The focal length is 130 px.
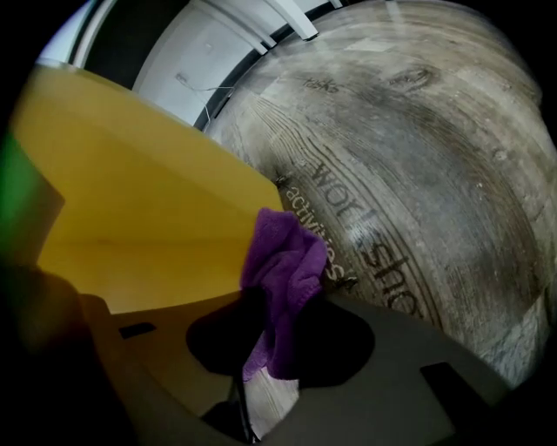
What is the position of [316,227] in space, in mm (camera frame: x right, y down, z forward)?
(30, 3, 114)

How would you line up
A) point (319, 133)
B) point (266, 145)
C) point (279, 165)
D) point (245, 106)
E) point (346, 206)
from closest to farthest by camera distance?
point (346, 206) → point (319, 133) → point (279, 165) → point (266, 145) → point (245, 106)

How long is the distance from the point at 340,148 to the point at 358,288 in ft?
0.410

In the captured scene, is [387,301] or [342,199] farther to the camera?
[342,199]

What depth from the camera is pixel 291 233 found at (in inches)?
4.68

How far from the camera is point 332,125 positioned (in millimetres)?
120

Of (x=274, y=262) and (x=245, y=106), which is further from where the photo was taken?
(x=245, y=106)

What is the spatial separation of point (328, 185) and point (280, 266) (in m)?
0.084

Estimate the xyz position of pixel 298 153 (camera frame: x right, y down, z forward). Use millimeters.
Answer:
(19, -85, 146)

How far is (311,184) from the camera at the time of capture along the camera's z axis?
127 millimetres

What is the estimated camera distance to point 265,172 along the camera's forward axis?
0.586ft

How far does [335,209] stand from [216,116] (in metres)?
0.994

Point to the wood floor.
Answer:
[418,175]

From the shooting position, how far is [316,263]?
104 mm

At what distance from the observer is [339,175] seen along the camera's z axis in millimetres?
109

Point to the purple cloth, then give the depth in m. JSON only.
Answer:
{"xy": [287, 262], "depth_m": 0.106}

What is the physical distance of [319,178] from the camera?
4.80 inches

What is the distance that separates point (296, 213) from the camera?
0.436 ft

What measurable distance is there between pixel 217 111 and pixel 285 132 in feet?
3.059
